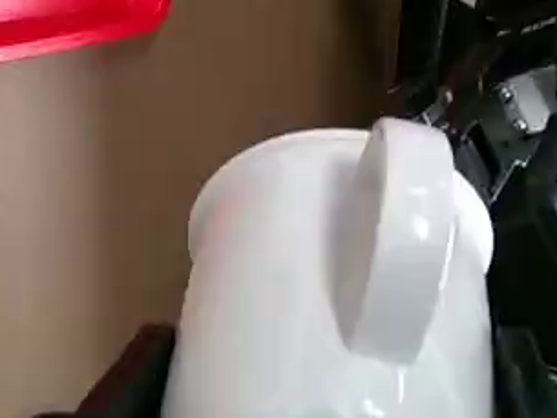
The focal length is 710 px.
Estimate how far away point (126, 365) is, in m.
0.125
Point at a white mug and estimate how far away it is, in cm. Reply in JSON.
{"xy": [338, 313], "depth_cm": 11.9}
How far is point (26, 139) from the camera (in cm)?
61.2
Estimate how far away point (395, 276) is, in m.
0.115
